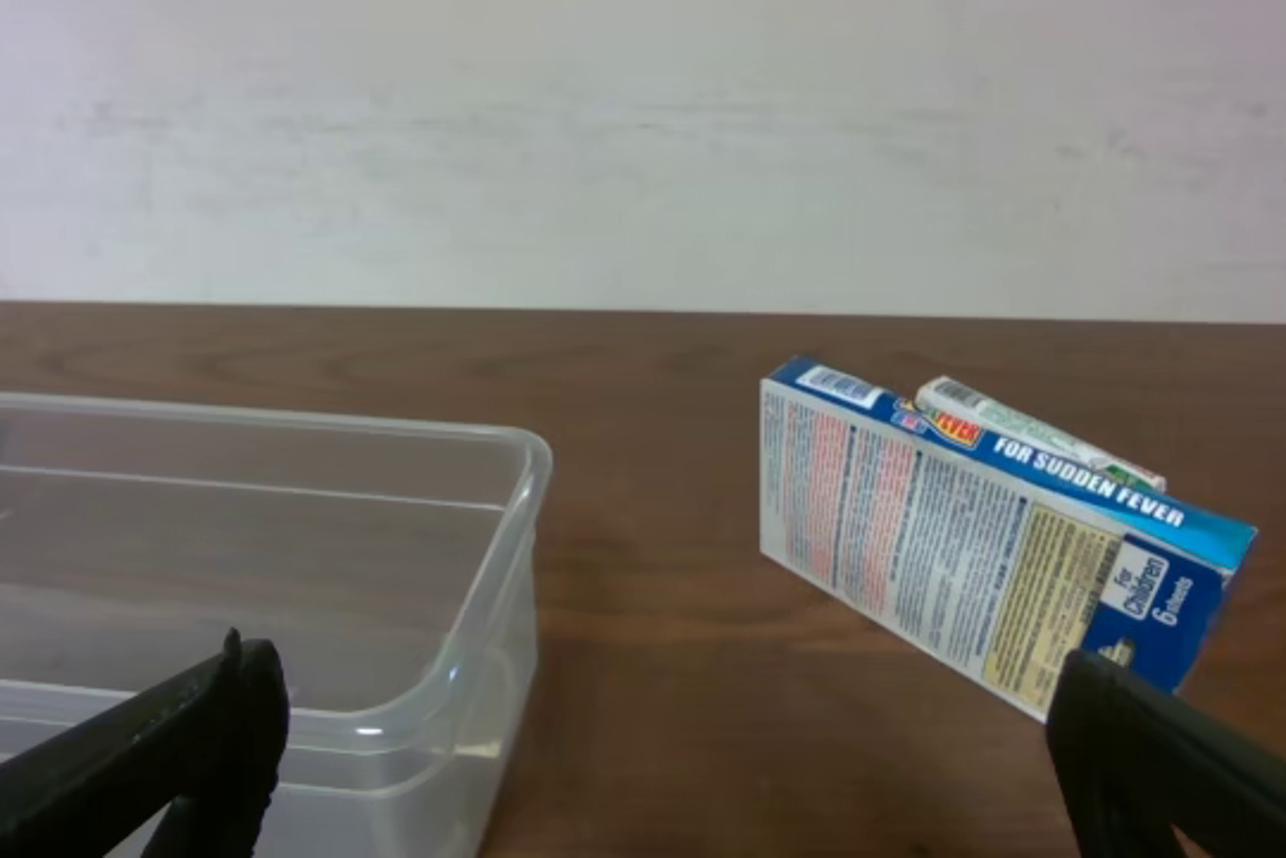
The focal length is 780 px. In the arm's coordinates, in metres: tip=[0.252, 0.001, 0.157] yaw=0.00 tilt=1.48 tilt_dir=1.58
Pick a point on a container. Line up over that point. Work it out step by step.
Container: at (132, 525)
Spot straight below the gripper: below the picture
Error right in the picture ≈ -0.234 m
Error up in the picture ≈ 0.194 m
Picture right, in the arm's axes = (cos(yaw), sin(yaw)) = (cos(0.00), sin(0.00)) = (1.000, 0.000)
Picture up, in the arm's axes = (-sin(yaw), cos(yaw)) = (0.000, 1.000)
Move = error right * picture right + error up * picture up = -0.234 * (1.000, 0.000) + 0.194 * (0.000, 1.000) = (-0.234, 0.194) m
New position = tip + move = (0.252, 0.001) + (-0.234, 0.194) = (0.018, 0.195) m
Length of the move = sqrt((-0.234)^2 + 0.194^2) = 0.304 m
Lined up to begin with (within 0.02 m)? 0.304 >= 0.02, so no
